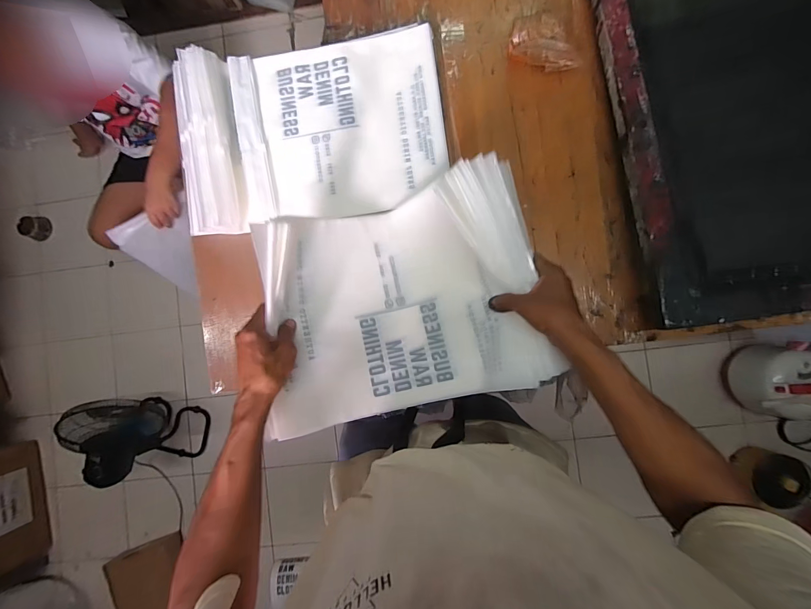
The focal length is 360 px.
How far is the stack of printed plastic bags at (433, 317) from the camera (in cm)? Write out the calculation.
Edges: (267, 436), (558, 351)
Physical span ≈ 41.7 cm
Span in pixels = √((558 − 267)² + (436 − 351)²) = 303 px
Distance = focal length × physical span ÷ span in pixels = 360 × 41.7 ÷ 303 = 49.5 cm
